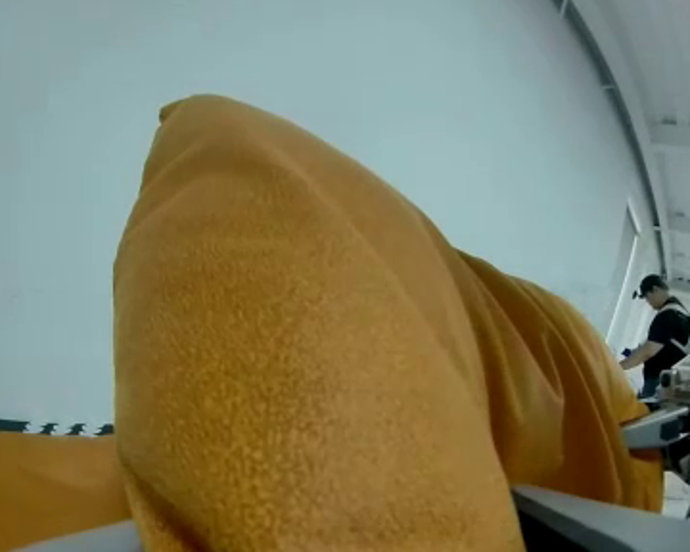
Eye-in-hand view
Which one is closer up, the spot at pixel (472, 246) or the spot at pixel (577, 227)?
The spot at pixel (472, 246)

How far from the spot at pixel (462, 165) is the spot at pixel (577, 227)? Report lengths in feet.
Approximately 3.7 ft

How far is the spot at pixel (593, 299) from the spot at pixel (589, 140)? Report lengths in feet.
Approximately 3.6 ft

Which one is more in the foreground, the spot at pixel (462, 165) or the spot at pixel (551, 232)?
The spot at pixel (462, 165)

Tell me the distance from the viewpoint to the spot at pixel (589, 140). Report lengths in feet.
Approximately 4.8 ft

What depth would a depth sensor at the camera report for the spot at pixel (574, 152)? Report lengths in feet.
Approximately 4.4 ft

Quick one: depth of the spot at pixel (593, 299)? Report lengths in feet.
Approximately 3.8 ft

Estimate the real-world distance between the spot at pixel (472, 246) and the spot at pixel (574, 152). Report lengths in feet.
Approximately 3.6 ft

